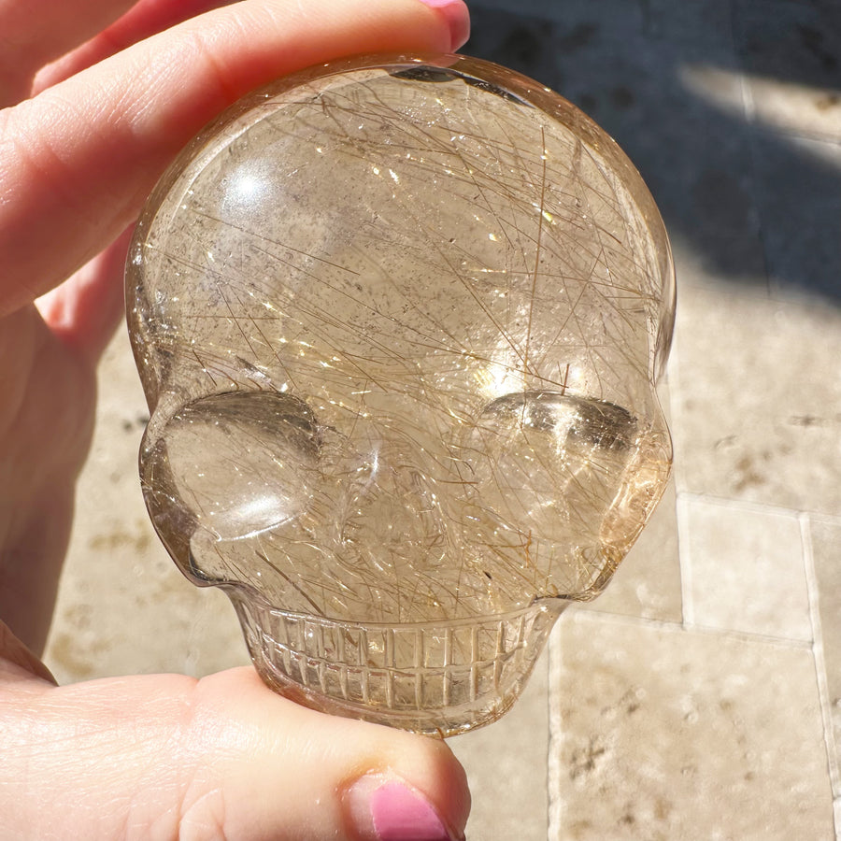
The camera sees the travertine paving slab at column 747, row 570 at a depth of 2.26 m.
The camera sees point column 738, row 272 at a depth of 2.60 m.
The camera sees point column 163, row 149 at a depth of 1.58 m.
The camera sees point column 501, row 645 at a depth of 1.37 m.
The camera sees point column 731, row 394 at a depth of 2.44 m.
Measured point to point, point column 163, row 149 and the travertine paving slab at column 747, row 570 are 1.16 m apart.
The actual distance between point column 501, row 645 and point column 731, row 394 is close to 1.19 m.
